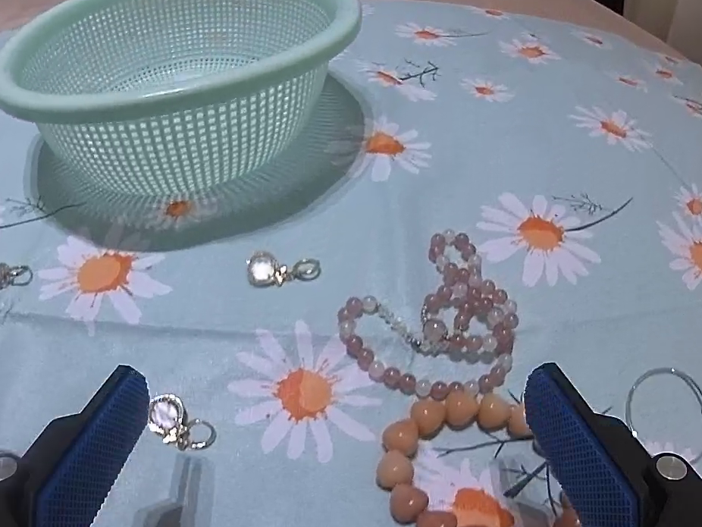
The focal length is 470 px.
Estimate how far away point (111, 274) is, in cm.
18.8
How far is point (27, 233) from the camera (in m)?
0.203
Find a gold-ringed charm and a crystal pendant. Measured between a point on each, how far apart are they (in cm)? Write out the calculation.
Gold-ringed charm: at (177, 420), depth: about 14.8 cm
Crystal pendant: at (272, 268), depth: about 19.5 cm
Gap in the image plane: about 5.8 cm
Depth gap = 19.5 - 14.8 = 4.7 cm
Total distance = sqrt(gap in the image plane^2 + depth gap^2) = sqrt(5.8^2 + 4.7^2) = 7.5 cm
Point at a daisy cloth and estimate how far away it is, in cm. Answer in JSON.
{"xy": [598, 158], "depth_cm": 26.0}
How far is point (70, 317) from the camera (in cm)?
17.0
